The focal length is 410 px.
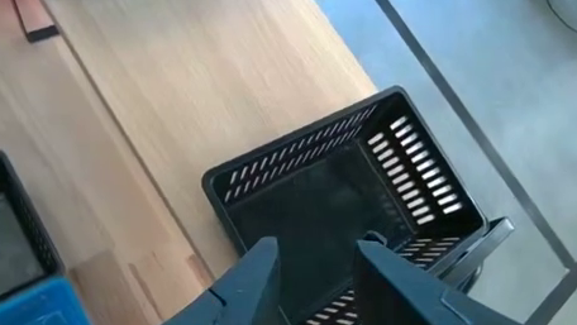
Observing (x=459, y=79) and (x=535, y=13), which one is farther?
(x=535, y=13)

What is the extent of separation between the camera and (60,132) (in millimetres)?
381

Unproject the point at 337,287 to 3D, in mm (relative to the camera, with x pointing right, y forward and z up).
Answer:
(32, 270, -84)

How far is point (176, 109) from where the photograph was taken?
0.27m

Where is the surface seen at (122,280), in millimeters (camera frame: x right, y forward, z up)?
(-148, 355, -105)

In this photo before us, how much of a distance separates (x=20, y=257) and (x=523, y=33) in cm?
261.7

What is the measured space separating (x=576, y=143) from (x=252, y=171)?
8.042 feet

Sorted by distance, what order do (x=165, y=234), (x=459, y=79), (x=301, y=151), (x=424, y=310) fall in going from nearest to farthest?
(x=424, y=310)
(x=301, y=151)
(x=165, y=234)
(x=459, y=79)

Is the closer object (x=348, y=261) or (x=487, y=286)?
(x=348, y=261)

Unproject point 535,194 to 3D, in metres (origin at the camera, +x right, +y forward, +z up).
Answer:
(1.151, 1.915, -0.148)

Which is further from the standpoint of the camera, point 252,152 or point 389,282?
point 252,152

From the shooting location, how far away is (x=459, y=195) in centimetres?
27.4

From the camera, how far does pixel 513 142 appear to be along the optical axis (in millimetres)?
1975

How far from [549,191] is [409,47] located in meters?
0.96

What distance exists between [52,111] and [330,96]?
264 mm

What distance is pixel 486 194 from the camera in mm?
1795

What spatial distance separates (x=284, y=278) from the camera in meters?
0.26

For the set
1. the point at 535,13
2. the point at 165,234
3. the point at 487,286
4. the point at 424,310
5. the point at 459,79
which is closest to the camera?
the point at 424,310

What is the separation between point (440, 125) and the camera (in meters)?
1.83

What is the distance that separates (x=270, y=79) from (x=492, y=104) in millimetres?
1985

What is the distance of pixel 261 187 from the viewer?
0.27 meters

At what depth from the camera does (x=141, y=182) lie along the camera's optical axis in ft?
1.29

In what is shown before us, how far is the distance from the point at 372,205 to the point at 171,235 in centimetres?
19.7
